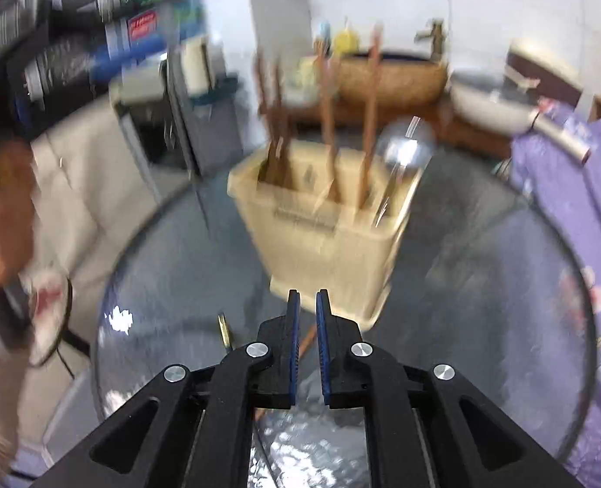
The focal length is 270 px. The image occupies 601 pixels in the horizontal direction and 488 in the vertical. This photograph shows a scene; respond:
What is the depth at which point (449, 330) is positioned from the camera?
0.261m

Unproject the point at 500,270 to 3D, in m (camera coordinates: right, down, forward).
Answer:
(0.277, 0.042, 0.295)

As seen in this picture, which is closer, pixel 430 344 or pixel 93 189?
pixel 430 344

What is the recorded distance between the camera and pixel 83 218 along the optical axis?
794 mm

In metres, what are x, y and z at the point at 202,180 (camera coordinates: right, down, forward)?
(-0.213, -0.134, 0.540)

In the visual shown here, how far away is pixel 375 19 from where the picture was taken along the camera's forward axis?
760 millimetres

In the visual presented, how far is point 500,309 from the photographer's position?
0.260 metres

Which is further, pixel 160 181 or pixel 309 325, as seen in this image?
pixel 160 181

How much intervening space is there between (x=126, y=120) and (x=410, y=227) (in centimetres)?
108.3

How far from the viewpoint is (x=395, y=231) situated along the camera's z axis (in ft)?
0.533

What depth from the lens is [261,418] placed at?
226mm

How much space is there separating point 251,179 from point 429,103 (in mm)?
725

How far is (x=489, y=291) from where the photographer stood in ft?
0.919

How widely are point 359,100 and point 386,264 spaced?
68.7cm

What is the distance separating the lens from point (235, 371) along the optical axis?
0.072m

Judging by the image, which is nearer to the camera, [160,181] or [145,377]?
[145,377]

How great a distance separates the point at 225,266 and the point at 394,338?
24.3cm
